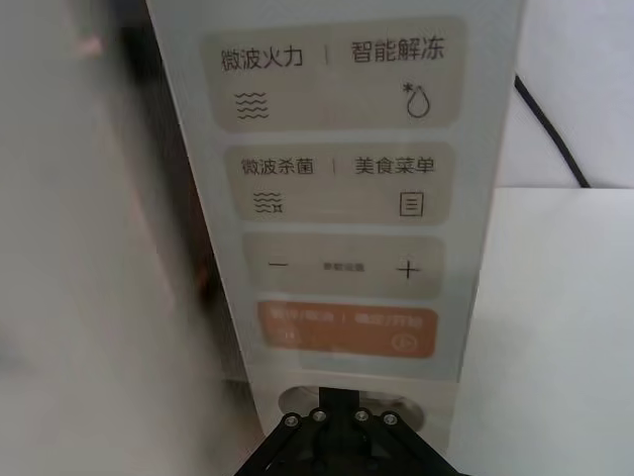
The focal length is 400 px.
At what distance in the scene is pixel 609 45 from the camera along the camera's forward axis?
1.029 feet

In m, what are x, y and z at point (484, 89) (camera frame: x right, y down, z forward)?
(0.036, -0.032, 0.085)

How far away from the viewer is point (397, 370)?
5.48 inches

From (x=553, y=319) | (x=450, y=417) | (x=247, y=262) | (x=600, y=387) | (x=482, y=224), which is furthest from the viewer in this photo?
(x=553, y=319)

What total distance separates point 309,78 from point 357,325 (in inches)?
3.07

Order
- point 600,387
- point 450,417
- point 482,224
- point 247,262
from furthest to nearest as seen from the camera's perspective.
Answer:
point 600,387
point 450,417
point 247,262
point 482,224

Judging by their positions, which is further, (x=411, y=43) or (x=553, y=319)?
(x=553, y=319)

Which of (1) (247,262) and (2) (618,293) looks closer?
(1) (247,262)

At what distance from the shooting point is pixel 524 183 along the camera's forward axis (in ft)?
1.304

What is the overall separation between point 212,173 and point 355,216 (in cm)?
4.1

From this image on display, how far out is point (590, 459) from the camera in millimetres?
179

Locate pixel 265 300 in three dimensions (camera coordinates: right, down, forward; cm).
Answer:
(-1.7, 2.1, 13.1)

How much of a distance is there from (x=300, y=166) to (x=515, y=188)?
35.7 centimetres

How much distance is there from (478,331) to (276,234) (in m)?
0.181

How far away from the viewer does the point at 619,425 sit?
0.190 meters

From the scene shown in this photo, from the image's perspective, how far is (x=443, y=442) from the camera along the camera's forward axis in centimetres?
16.8

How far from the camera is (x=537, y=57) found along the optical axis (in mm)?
330

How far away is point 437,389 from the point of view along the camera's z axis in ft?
0.466

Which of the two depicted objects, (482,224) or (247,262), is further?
(247,262)

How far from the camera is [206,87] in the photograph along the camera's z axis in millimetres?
95

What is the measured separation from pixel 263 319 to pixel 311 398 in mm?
51

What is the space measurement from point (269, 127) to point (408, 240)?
0.155ft

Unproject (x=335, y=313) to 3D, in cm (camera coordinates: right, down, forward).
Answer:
(0.6, 2.5, 12.9)
